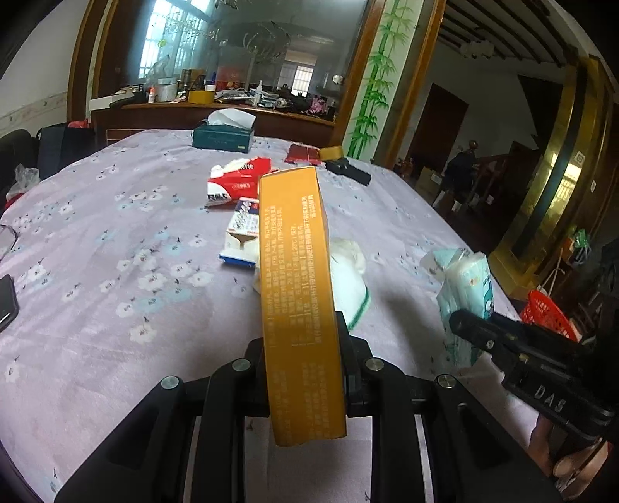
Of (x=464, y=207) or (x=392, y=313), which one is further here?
(x=464, y=207)

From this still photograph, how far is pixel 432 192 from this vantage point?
3.108 metres

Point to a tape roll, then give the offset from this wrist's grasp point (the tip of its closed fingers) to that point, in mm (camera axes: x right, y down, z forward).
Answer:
(333, 153), offset (67, -311, 457)

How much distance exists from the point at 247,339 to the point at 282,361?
11.3cm

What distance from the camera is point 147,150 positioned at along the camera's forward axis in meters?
0.429

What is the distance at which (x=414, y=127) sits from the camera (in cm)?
384.1

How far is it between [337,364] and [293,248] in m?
0.039

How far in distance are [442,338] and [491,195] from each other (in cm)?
348.0

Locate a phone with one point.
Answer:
(6,302)

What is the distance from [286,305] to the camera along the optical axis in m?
0.071

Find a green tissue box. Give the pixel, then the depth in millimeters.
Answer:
(223, 136), 485 millimeters

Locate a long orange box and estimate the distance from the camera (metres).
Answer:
(296, 294), 0.072 metres

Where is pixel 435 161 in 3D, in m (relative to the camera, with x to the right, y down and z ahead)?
(2.651, -1.999, 4.138)

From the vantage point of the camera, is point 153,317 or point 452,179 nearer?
point 153,317

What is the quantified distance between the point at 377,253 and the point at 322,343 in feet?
0.838

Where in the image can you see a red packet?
(304, 154)

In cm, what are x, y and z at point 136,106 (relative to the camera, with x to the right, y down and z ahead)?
(-73.1, -64.0, 65.7)

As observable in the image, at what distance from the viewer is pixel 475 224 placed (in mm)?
2360

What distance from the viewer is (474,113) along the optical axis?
11.127 feet

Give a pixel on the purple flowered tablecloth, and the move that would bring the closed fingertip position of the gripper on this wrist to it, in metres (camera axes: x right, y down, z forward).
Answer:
(116, 271), offset (-0.183, -0.021, 0.042)

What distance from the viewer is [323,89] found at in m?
0.851

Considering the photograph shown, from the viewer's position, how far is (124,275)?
0.173m

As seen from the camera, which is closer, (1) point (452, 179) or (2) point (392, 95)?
(2) point (392, 95)
